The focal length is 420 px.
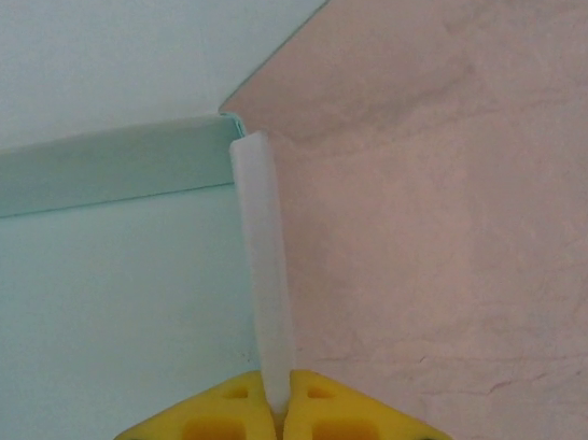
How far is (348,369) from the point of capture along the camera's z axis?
0.654 feet

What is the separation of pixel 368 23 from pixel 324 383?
18.1 centimetres

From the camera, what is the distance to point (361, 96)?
206 millimetres

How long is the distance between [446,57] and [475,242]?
0.293ft

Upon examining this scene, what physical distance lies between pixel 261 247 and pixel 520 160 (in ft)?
0.576

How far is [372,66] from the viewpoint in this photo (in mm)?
207

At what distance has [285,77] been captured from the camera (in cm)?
20.6

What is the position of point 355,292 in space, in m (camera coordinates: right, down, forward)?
(0.029, 0.034, 0.201)

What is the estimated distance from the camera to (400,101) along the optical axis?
0.206 m

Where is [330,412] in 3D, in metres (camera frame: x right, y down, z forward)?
(0.006, 0.033, 0.072)

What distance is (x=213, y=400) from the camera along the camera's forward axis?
75mm

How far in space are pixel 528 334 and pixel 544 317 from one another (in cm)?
1.1

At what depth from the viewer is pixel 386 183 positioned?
20.4 centimetres

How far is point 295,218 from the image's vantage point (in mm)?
203

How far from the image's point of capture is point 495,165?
20.5 centimetres

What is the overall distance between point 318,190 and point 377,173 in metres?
0.029

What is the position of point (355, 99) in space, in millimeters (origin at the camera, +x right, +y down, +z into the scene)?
(29, -58, 206)

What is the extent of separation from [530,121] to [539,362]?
0.113 meters
